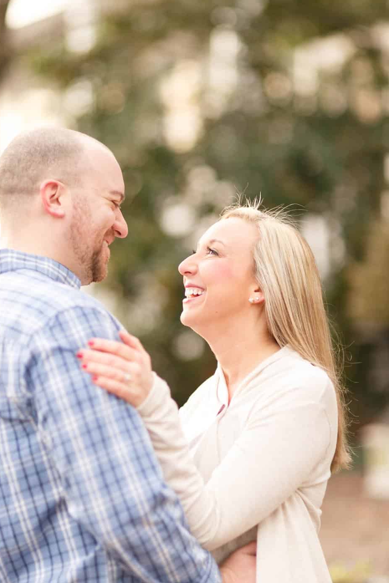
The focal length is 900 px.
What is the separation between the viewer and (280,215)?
10.0 feet

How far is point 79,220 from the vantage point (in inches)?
85.7

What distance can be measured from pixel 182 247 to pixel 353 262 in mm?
2928

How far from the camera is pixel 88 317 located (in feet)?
6.48

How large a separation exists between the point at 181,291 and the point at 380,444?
3.91m

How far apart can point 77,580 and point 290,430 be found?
668 millimetres

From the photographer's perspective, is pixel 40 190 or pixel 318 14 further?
pixel 318 14

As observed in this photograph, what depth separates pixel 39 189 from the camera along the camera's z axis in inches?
84.9

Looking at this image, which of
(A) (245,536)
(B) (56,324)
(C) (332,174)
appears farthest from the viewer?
(C) (332,174)

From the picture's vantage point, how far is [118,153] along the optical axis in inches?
532

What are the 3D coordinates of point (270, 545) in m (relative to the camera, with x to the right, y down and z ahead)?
(0.19, 0.65, 2.30)

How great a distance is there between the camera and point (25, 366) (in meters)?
1.92

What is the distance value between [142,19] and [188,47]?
912 mm

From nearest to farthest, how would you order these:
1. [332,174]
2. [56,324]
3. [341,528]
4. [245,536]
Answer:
1. [56,324]
2. [245,536]
3. [341,528]
4. [332,174]

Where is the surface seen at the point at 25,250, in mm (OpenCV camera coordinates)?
(-411, -99, 2182)

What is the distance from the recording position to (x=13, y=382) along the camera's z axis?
1924 millimetres

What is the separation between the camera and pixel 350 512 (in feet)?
36.0

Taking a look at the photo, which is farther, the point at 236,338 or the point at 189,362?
the point at 189,362

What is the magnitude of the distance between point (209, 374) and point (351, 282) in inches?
108

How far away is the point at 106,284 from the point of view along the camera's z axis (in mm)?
14132

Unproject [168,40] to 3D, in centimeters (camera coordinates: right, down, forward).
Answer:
(-41, -393, 1396)

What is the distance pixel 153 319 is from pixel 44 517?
1240 cm
